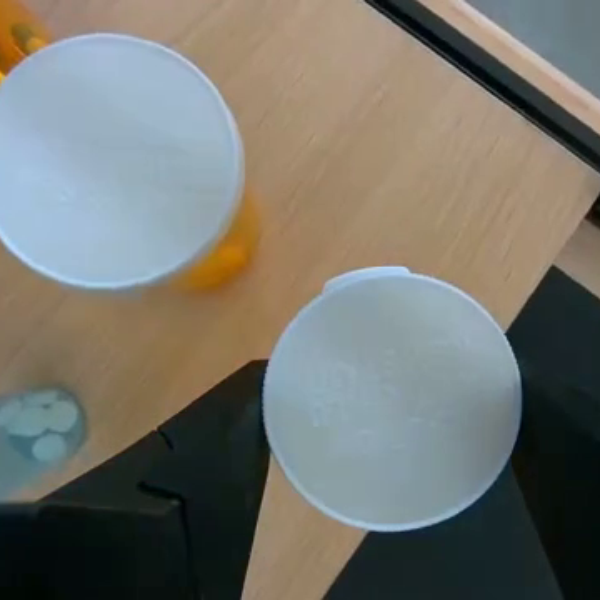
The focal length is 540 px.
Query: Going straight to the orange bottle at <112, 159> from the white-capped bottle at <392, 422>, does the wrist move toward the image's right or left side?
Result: Left
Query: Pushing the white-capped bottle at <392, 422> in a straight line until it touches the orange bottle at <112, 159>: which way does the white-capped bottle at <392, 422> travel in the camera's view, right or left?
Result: Left
